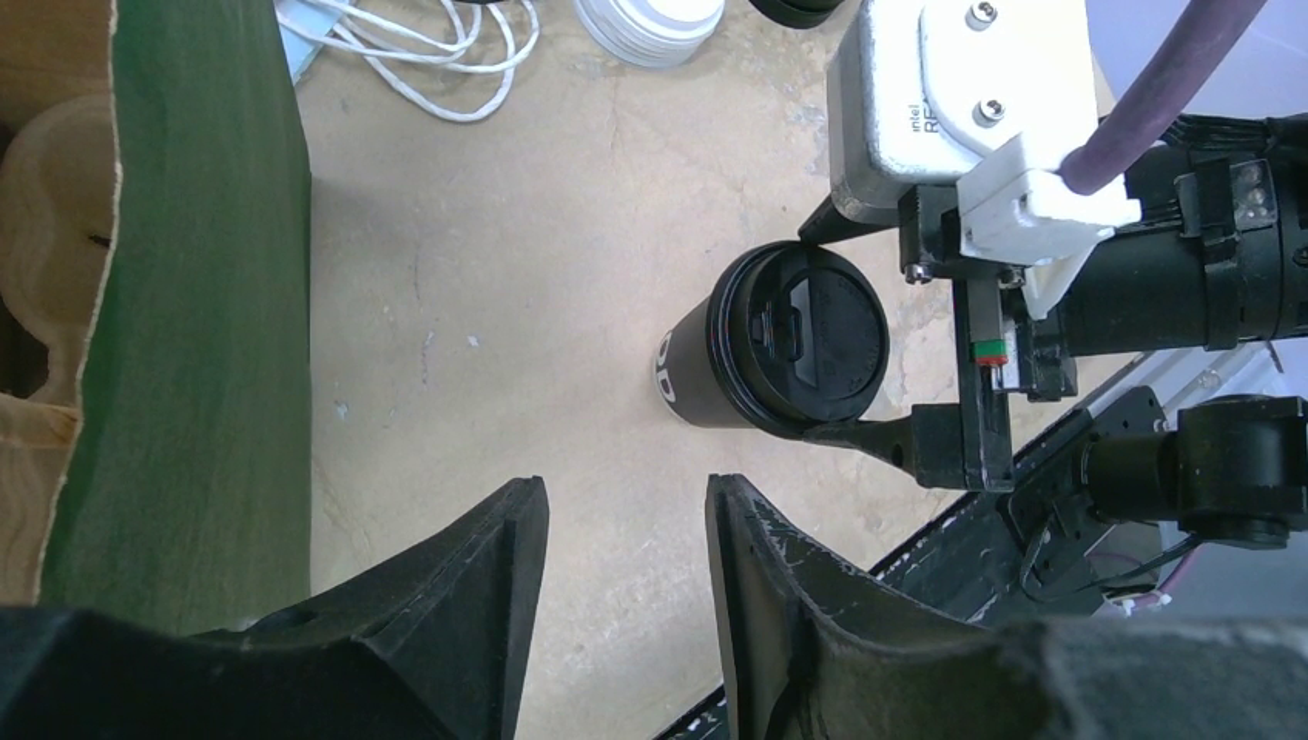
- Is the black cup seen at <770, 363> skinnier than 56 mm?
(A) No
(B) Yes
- (A) No
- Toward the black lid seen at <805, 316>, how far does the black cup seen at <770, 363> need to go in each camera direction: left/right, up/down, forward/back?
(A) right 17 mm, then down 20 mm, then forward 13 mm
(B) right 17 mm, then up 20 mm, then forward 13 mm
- (B) right 17 mm, then up 20 mm, then forward 13 mm
